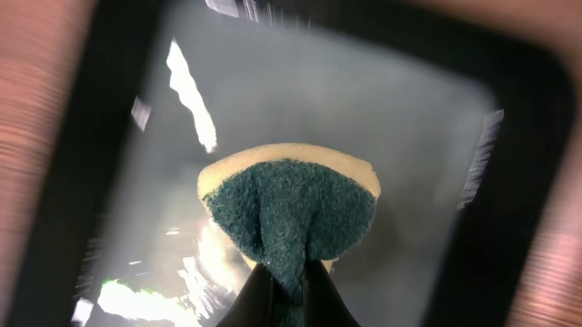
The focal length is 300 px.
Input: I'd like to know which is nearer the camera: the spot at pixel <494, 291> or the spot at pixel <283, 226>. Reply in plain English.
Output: The spot at pixel <283, 226>, it seems.
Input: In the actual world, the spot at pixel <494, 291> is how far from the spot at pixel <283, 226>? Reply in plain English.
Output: Close to 0.141 m.
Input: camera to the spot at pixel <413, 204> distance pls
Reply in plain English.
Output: Its depth is about 0.149 m.
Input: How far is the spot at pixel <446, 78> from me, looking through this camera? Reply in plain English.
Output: The camera is 0.145 m from the spot at pixel <446, 78>.
